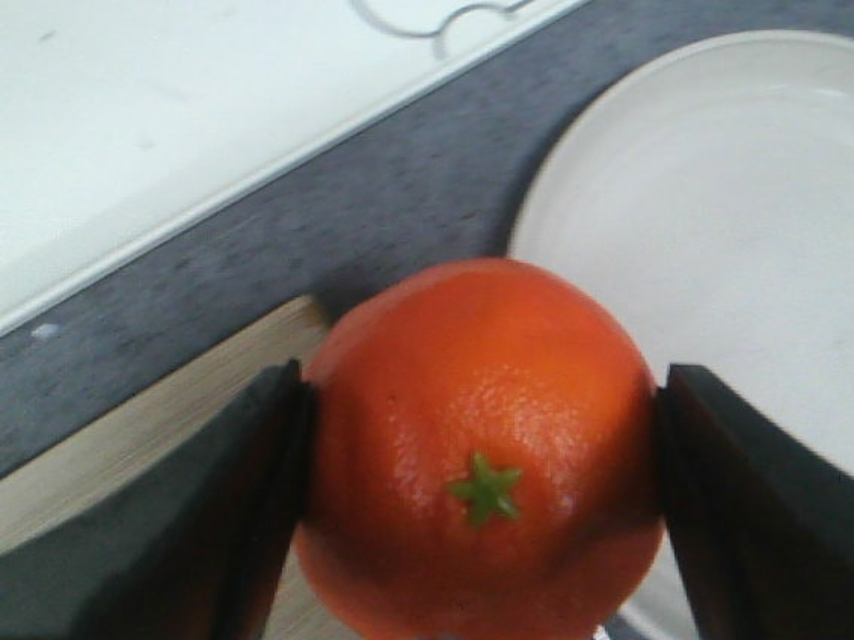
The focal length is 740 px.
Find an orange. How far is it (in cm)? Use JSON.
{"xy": [485, 495], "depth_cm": 9.6}
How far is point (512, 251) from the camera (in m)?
0.214
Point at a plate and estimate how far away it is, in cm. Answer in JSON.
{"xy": [756, 198], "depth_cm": 25.7}
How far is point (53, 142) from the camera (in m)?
0.225
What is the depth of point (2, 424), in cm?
20.2
